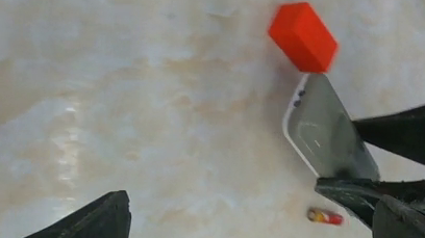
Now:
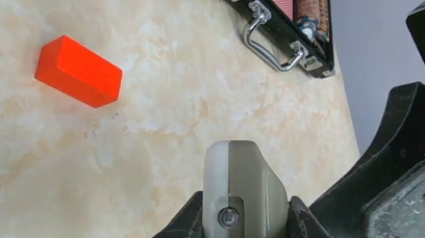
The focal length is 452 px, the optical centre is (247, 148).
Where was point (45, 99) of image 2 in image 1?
[268, 53]
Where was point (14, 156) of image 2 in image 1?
[233, 98]
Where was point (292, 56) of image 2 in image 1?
out of view
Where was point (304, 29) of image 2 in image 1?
out of view
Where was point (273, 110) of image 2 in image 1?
out of view
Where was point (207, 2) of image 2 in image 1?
out of view
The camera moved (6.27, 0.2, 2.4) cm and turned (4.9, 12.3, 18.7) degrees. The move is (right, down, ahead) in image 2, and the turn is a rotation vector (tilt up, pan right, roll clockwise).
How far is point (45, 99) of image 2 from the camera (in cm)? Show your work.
In image 1: (268, 53)
Lens distortion: small
Corrected for the turn = (268, 53) rotated by (-4.9, -12.3, -18.7) degrees = (147, 105)
Disparity in x = 147 - 45 = 102 px
Pixels from centre = 147 - 247 = -100 px
Depth = (focal length * move right - pixels from centre * move ahead) / disparity = (452 * 6.27 - (-100) * 2.4) / 102 = (2834.04 - (-240)) / 102 = 3074.04 / 102 = 30.1 cm
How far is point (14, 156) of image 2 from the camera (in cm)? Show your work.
In image 1: (233, 98)
Lens distortion: small
Corrected for the turn = (233, 98) rotated by (-4.9, -12.3, -18.7) degrees = (126, 159)
Disparity in x = 126 - 14 = 112 px
Pixels from centre = 126 - 247 = -121 px
Depth = (focal length * move right - pixels from centre * move ahead) / disparity = (452 * 6.27 - (-121) * 2.4) / 112 = (2834.04 - (-290.4)) / 112 = 3124.44 / 112 = 27.9 cm
